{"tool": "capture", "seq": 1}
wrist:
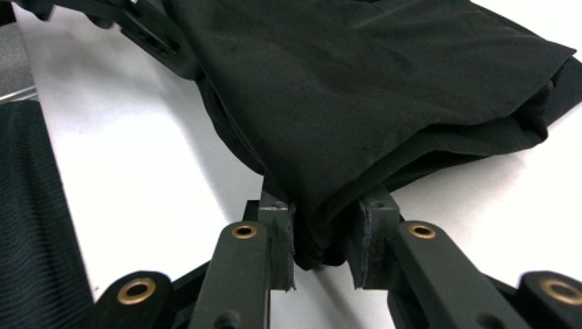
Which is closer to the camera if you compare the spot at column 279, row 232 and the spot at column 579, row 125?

the spot at column 279, row 232

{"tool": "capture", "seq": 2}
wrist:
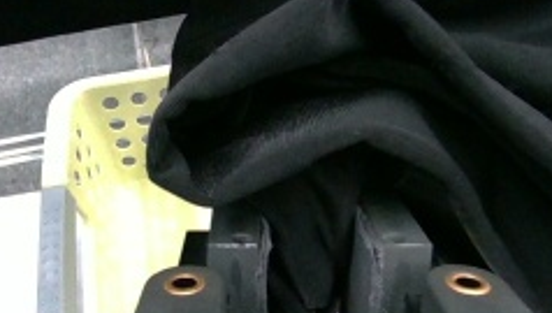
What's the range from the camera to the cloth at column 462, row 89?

8.3 centimeters

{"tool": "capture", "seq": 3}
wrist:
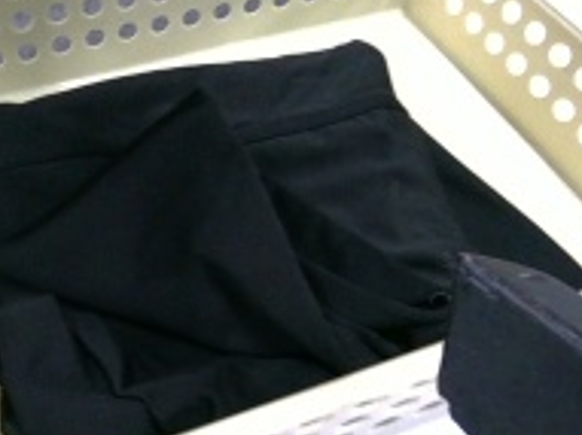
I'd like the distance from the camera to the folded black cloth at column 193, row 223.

19.8 centimeters

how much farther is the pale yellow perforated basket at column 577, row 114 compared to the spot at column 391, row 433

7.3 centimeters

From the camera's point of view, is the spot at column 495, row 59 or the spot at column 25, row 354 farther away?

the spot at column 495, row 59

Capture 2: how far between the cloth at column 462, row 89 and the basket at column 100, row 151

23.6 centimeters

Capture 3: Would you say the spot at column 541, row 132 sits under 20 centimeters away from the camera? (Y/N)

N

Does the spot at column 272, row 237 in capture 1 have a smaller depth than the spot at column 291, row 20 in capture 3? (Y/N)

Y

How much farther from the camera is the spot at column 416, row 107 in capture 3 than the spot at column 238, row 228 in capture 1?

24.4 centimeters

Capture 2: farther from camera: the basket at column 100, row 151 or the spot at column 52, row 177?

the basket at column 100, row 151

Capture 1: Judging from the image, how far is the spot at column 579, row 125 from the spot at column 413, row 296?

17.0 centimeters

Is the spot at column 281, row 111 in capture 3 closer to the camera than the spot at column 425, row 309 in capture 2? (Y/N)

N

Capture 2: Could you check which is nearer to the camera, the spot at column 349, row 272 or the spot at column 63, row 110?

the spot at column 349, row 272

